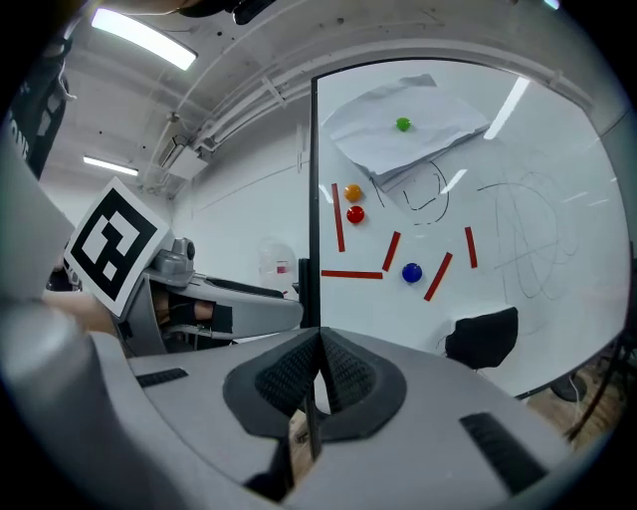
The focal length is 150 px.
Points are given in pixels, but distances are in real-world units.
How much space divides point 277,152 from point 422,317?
6.699 ft

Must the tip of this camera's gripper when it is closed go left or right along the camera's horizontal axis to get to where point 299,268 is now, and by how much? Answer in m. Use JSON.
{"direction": "left", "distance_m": 0.032}

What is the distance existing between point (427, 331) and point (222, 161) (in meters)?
3.203

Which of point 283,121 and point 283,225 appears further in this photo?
point 283,121

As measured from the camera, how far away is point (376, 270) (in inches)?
9.14

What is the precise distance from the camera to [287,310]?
0.128m

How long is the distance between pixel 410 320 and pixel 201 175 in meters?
3.876

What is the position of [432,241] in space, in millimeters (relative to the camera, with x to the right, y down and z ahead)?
(173, -19, 200)

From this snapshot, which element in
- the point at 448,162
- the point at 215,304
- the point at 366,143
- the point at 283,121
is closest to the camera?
the point at 215,304

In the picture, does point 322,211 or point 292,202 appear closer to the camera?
point 322,211

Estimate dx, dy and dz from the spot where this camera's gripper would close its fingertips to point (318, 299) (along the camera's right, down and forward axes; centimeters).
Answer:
(0.5, 3.0, 16.2)

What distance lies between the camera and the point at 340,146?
0.855ft

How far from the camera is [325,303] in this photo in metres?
0.263

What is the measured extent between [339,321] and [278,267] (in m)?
1.061

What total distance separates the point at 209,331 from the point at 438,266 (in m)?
0.284

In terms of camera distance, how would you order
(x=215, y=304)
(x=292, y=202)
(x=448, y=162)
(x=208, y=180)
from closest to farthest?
(x=215, y=304), (x=448, y=162), (x=292, y=202), (x=208, y=180)

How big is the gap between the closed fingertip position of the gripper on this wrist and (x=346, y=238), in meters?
0.176

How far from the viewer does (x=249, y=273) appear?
1.620 metres

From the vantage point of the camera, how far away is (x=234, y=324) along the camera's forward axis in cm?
9.7

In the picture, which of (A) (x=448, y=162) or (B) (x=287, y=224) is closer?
(A) (x=448, y=162)

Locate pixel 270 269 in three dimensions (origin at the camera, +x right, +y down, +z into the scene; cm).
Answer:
(-41.3, 12.8, 120.4)

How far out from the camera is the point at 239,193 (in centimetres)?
182.2

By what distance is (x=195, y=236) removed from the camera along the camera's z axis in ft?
7.713

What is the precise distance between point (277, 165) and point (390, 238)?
1.781 m

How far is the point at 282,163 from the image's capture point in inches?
60.65

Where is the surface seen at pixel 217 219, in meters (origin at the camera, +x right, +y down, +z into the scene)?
(-1.579, -0.529, 2.022)

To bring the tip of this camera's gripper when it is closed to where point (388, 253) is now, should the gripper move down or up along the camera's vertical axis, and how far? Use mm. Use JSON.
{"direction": "up", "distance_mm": 54}
